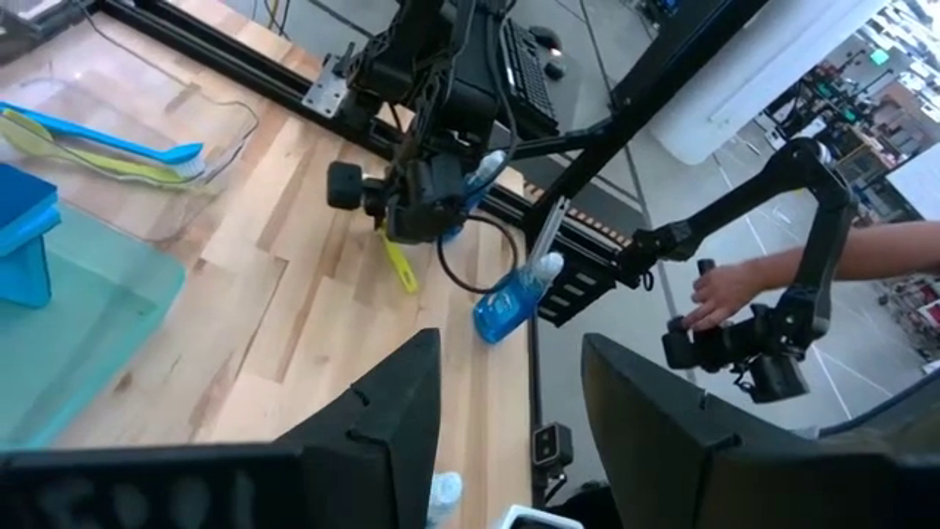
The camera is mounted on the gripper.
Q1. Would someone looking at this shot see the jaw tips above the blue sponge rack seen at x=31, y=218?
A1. no

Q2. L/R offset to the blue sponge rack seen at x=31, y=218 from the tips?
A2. left: 32.7 centimeters

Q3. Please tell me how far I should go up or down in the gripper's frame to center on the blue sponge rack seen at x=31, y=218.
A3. down: 2.5 centimeters

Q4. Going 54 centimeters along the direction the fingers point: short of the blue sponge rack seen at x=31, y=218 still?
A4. no

